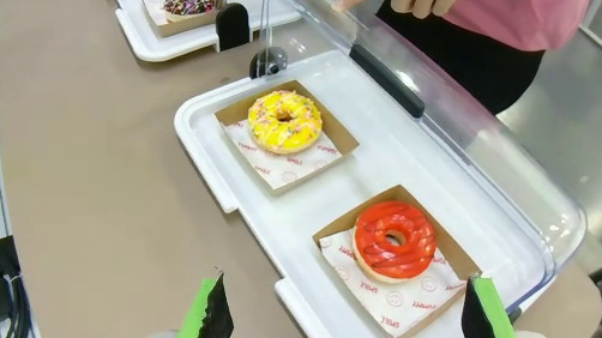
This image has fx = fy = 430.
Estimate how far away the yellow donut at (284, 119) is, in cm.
54.8
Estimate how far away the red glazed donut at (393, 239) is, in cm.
47.8
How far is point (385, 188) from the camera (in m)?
0.54
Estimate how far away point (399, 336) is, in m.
0.41
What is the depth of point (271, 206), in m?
0.50
